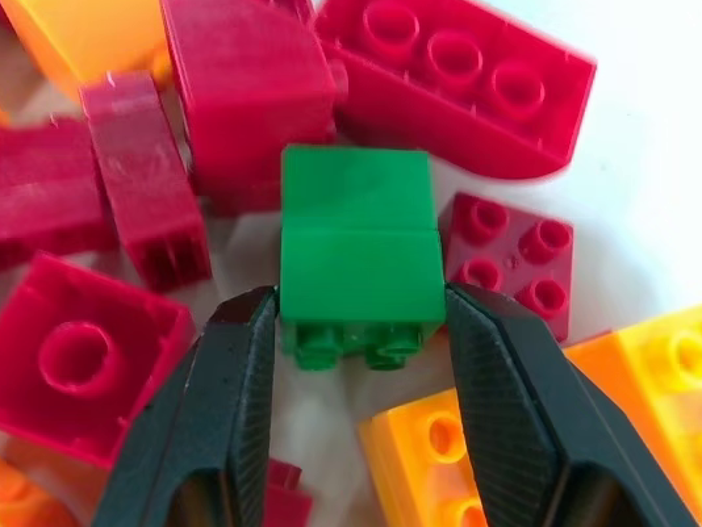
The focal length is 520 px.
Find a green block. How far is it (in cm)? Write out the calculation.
Position in the image: (338, 187)
Edge pixels: (283, 186), (431, 189)
Size in the image = sqrt((431 - 283)^2 + (189 - 186)^2) = 148 px
Physical size: about 2.9 cm
Distance from the camera = focal length * physical size / size in the image = 520 * 2.9 / 148 = 10.2 cm
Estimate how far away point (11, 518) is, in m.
0.078
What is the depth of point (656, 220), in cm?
14.1
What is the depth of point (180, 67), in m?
0.094
